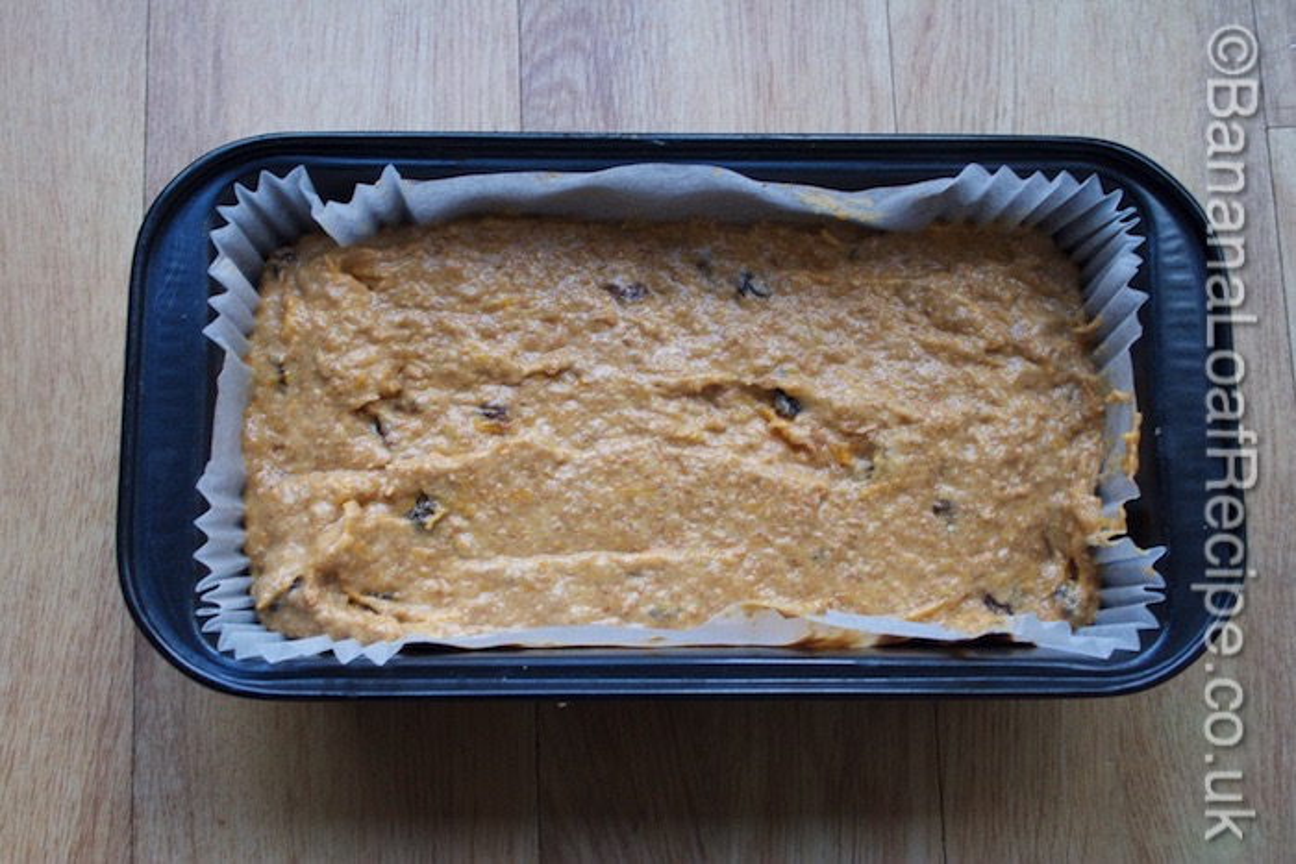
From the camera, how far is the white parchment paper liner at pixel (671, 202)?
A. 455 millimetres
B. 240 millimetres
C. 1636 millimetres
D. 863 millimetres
A
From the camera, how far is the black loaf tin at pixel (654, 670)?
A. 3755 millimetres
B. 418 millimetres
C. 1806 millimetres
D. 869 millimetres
B
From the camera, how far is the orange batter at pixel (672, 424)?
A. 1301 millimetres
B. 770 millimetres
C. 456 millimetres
C
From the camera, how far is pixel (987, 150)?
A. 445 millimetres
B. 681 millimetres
A
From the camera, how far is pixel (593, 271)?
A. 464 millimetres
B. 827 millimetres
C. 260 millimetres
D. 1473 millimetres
A
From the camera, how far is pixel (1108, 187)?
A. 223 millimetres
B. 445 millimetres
B
